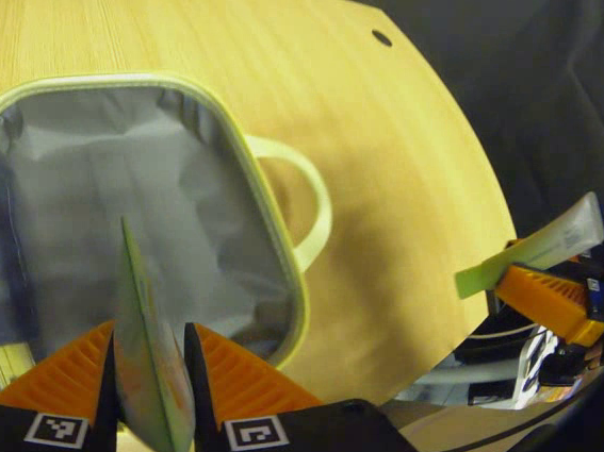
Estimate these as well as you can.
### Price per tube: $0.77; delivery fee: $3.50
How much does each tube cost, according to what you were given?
Each tube costs $0.77.

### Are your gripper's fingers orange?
Yes, my gripper's fingers are orange.

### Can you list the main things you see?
Wooden table, open grey-lined case, greenish tubes, orange-and-black grippers

### Please determine how far apart the green tube @ column 145, row 338 and the spot at pixel column 365, row 98 are. (Unit: centimetres) Number only.
53.8

### In this image, is the wooden table @ column 392, row 147 over 40 centimetres away from the camera? (Y/N)
Y.

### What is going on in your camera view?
My orange-fingered gripper is holding a greenish object over an open grey-lined case on a wooden table, while another gripper holds a green and white tube at the right.

